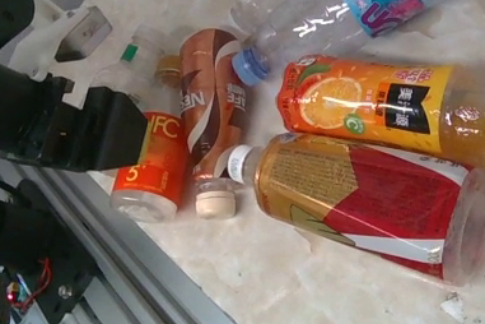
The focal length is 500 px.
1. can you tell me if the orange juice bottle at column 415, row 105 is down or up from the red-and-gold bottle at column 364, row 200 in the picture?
Up
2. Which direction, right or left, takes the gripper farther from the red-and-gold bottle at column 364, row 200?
Left
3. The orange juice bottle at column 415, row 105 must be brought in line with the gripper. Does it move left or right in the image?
Left
